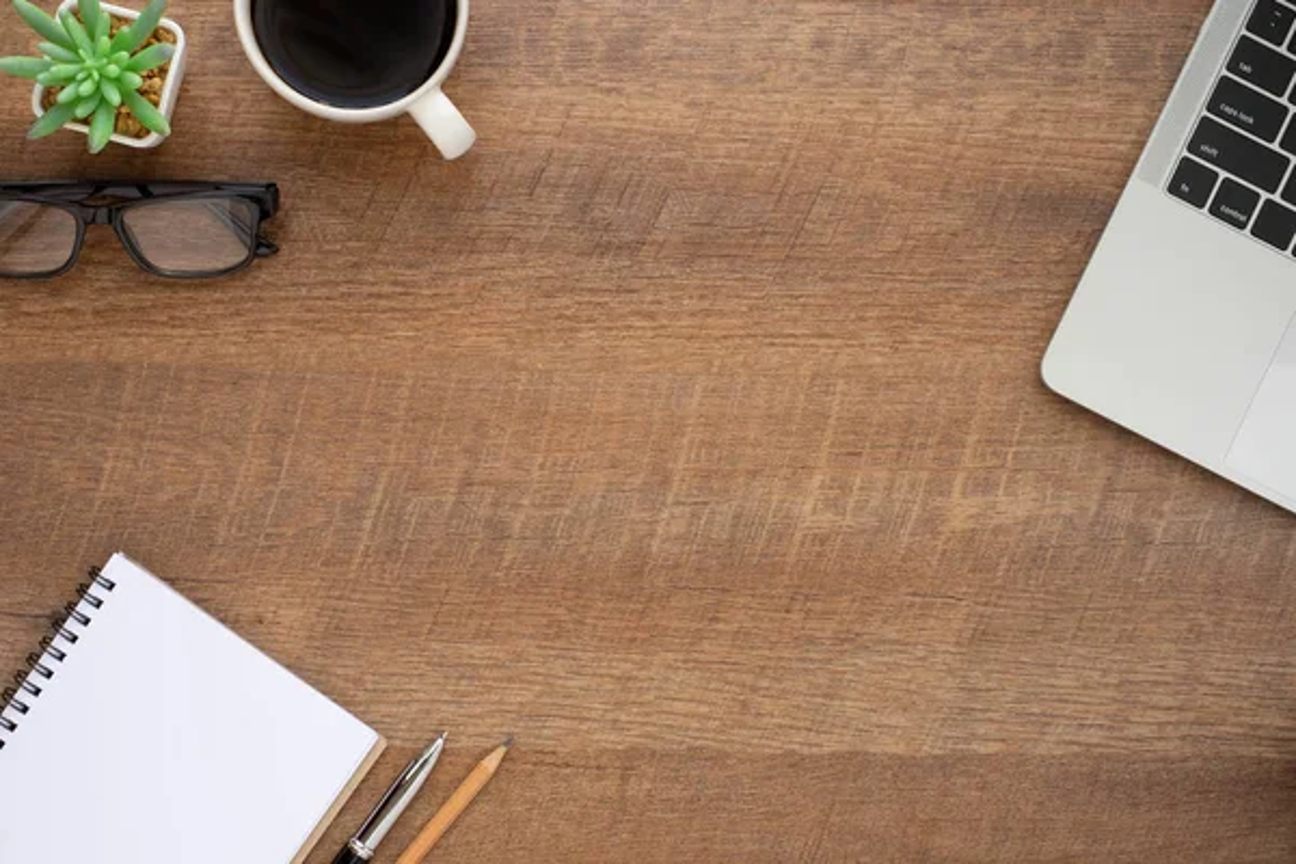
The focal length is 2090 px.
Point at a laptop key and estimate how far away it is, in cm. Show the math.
Pixel: (1238, 154)
Edges: (1193, 135), (1284, 176)
Size in the image = √((1284 - 1193)² + (176 - 135)²) = 100 px
True size ≈ 4.0 cm
Depth = focal length × true size / size in the image = 2090 × 4.0 / 100 = 83.6 cm
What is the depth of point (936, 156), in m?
0.857
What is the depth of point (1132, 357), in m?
0.854
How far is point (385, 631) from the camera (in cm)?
86.3
